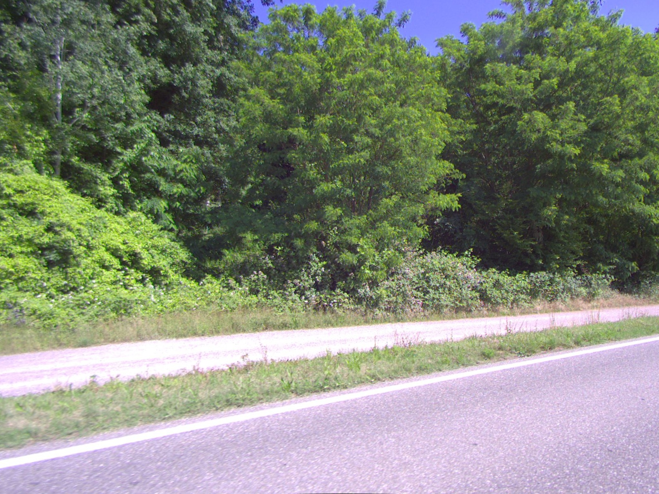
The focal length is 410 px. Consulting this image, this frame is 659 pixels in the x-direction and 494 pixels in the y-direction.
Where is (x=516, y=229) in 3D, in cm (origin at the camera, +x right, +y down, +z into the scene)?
(770, -67, 1635)

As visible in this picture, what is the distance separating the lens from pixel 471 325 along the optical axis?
10.4 metres

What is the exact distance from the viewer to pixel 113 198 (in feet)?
45.6

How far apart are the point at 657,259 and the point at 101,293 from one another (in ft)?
77.3

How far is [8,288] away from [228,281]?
16.9 feet

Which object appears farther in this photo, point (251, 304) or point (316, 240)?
point (316, 240)

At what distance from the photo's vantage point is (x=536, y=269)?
50.3ft

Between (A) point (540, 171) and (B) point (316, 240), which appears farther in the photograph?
(A) point (540, 171)

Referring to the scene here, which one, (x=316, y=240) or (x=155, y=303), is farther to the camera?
(x=316, y=240)

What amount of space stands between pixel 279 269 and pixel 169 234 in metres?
3.94

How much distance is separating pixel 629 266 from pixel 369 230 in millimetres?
13020

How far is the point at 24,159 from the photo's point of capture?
1102 centimetres

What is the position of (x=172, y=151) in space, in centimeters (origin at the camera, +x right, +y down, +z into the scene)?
(-690, -407, 1828)

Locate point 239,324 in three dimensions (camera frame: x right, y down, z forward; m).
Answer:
(-2.13, 1.77, 9.73)

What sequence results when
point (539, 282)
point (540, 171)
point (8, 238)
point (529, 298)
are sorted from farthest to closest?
point (540, 171), point (539, 282), point (529, 298), point (8, 238)

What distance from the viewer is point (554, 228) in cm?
1566

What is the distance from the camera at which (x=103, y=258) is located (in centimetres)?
1139

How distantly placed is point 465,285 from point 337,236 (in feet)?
15.4

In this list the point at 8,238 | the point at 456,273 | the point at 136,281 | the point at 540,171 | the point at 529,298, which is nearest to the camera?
the point at 8,238

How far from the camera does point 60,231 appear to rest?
10311 millimetres

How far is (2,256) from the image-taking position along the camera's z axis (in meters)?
9.76

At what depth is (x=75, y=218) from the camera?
10.9 meters

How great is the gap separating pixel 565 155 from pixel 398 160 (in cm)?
645
